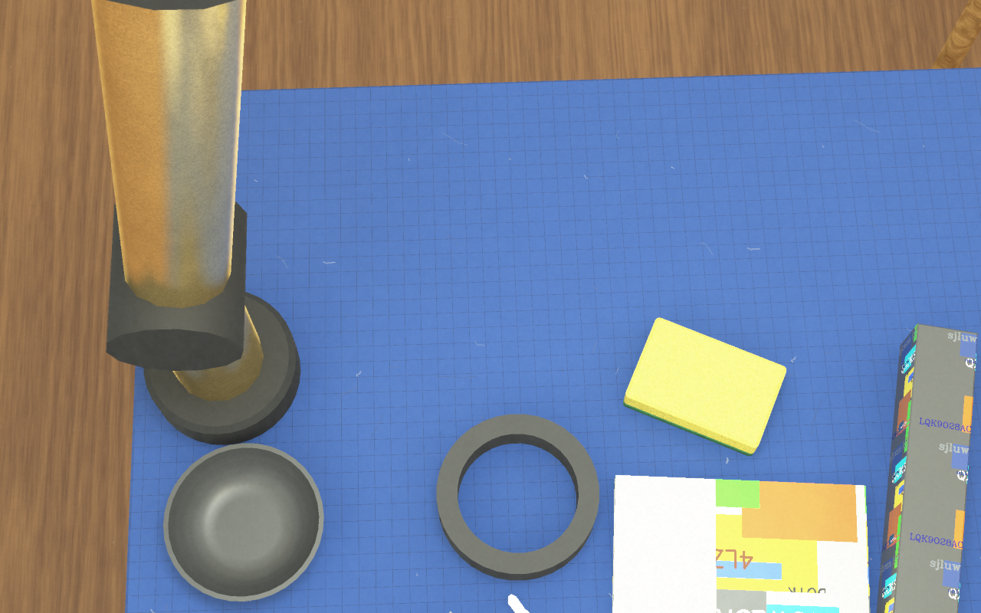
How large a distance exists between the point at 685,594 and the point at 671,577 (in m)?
0.013

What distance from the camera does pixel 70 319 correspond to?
200.7cm

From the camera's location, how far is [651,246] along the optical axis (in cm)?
107.0

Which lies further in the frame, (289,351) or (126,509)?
(126,509)

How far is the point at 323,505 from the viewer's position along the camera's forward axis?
1.010m

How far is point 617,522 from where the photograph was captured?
3.268ft

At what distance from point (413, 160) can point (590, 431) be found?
22.6 cm

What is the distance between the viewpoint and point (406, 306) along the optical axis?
3.461 ft

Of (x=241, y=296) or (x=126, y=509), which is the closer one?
(x=241, y=296)

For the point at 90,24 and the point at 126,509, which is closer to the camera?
the point at 126,509

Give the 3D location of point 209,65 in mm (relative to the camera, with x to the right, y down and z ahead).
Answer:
(-105, -90, 591)

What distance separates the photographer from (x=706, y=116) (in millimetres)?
1102

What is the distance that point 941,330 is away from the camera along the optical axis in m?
1.000

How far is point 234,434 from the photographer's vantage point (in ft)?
3.281

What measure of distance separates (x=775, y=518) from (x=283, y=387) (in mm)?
322

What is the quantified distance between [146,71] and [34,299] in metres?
1.501

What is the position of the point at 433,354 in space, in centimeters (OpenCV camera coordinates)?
(-3.8, 3.2, 104.4)

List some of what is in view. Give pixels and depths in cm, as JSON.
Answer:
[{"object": "sponge", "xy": [704, 386], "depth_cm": 101.1}]
